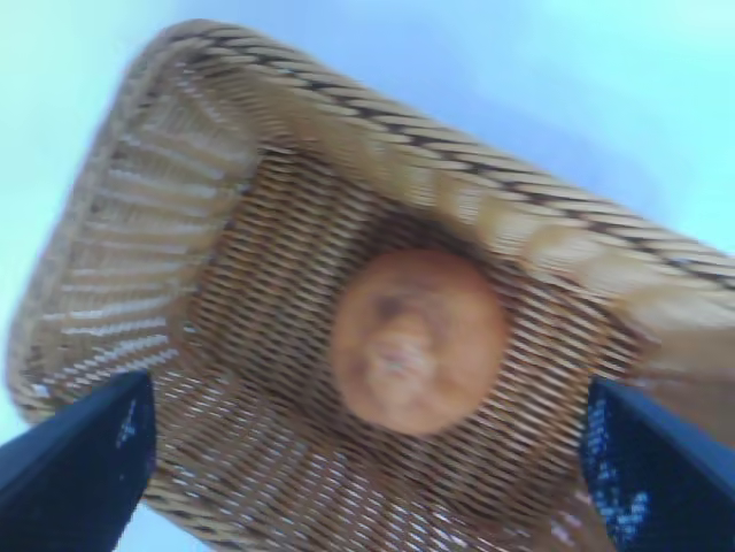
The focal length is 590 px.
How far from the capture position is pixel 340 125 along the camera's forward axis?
23.2 cm

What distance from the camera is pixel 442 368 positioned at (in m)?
0.236

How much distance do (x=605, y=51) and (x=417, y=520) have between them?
0.786 feet

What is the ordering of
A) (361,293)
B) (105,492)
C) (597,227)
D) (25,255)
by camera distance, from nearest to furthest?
(105,492) < (597,227) < (361,293) < (25,255)

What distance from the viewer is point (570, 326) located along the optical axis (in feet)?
0.923

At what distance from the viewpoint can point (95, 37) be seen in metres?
0.332

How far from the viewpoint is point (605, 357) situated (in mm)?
280

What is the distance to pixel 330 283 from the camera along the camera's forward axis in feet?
0.993

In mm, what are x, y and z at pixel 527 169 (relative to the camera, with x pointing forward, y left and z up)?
(206, -55, 33)

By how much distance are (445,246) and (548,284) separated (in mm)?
52

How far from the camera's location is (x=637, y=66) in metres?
0.276

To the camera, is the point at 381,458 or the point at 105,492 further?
the point at 381,458

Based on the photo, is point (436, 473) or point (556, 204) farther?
point (436, 473)

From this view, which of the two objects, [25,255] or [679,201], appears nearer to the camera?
[679,201]

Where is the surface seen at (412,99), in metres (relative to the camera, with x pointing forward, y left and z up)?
(0.295, -0.021, 0.082)

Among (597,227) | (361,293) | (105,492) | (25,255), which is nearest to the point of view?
(105,492)

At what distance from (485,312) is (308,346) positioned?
0.336 ft

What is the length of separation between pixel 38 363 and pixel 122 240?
64 mm

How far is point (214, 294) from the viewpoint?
0.316 m

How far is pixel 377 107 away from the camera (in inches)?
8.54

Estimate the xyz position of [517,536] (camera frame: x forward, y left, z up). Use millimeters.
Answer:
(289, -71, -133)

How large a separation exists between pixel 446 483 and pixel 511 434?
41 millimetres

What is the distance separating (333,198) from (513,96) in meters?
0.101
